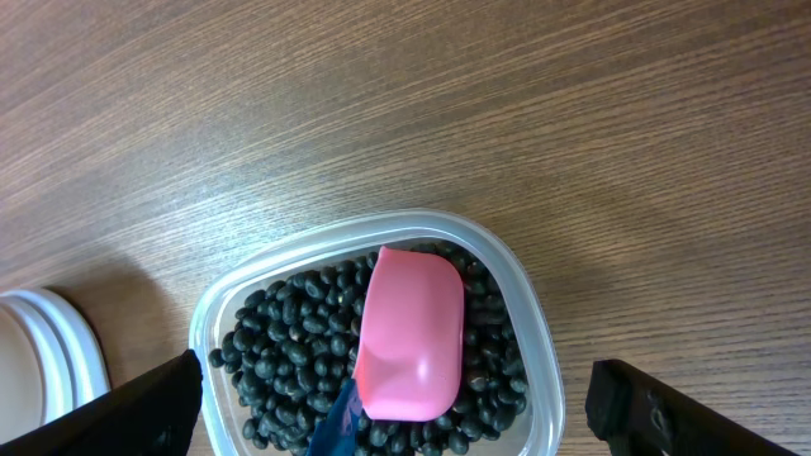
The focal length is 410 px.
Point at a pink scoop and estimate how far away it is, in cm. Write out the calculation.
Position in the image: (409, 354)
Endpoints: (400, 420), (426, 255)
Span in pixels = sqrt((426 - 400)^2 + (420 - 255)^2) = 167 px
Physical span: about 6.6 cm
Distance from the camera = focal length * physical span / span in pixels = 410 * 6.6 / 167 = 16.2 cm
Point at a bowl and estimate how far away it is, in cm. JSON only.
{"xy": [333, 242], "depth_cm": 17.5}
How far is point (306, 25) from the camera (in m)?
0.253
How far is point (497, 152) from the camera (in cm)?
21.6
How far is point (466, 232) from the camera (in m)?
0.152
